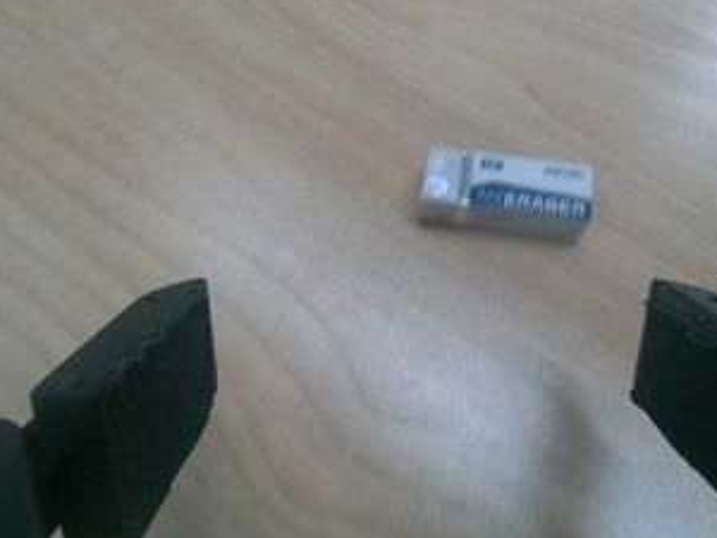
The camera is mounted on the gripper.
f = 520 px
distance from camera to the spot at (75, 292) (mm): 136
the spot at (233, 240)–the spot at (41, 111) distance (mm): 83
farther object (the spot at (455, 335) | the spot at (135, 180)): spot at (135, 180)
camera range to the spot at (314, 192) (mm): 147
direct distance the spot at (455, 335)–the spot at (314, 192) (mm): 56
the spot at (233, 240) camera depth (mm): 141
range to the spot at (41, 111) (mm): 167
